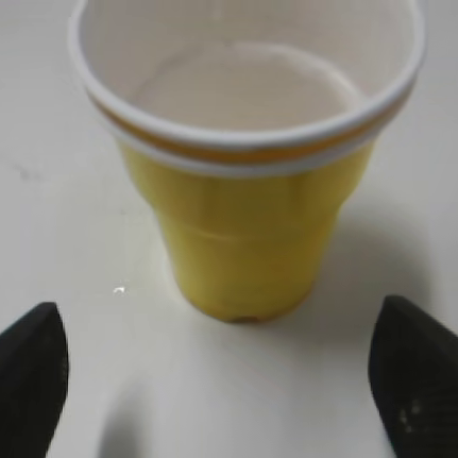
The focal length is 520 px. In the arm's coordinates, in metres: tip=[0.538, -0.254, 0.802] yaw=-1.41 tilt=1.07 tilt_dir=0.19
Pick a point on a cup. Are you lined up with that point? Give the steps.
Cup: at (246, 213)
Where the gripper would land if it went straight down: (227, 388)
Offset right in the picture ≈ 0.007 m
Offset up in the picture ≈ 0.011 m
Picture right, in the arm's axes = (cos(yaw), sin(yaw)) = (cos(-1.41), sin(-1.41)) = (0.160, -0.987)
Picture up, in the arm's axes = (-sin(yaw), cos(yaw)) = (0.987, 0.160)
Move = offset right × picture right + offset up × picture up = 0.007 × (0.160, -0.987) + 0.011 × (0.987, 0.160) = (0.012, -0.005) m
New position = tip + move = (0.538, -0.254) + (0.012, -0.005) = (0.550, -0.259) m
Distance to move = √(0.012² + (-0.005)²) = 0.013 m
Lined up (within 0.02 m)? 0.013 < 0.02, so yes
